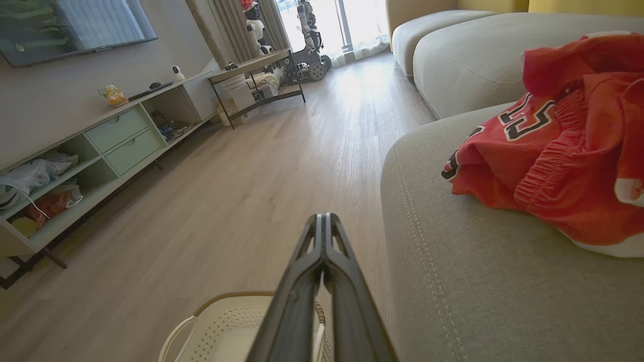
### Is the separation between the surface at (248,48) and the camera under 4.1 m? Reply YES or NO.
YES

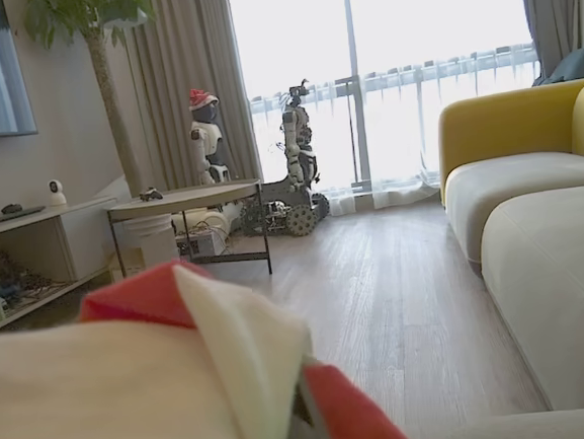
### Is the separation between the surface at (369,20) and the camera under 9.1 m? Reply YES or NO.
YES

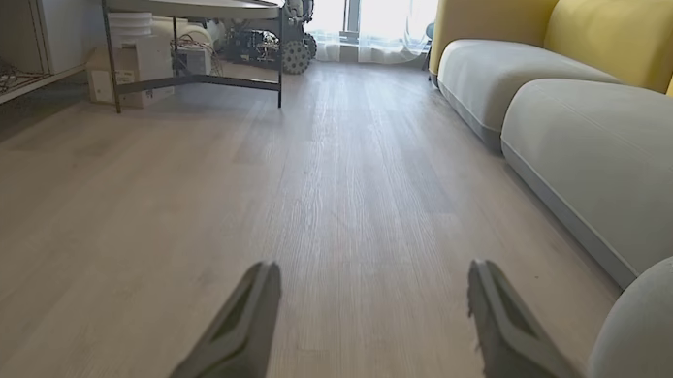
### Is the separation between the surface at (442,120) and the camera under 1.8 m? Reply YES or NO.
NO

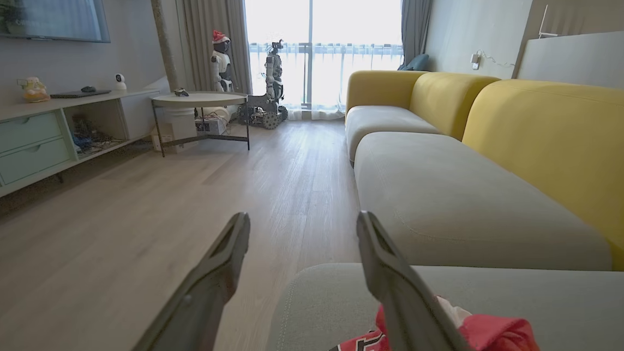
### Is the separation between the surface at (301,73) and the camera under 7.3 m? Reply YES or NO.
YES

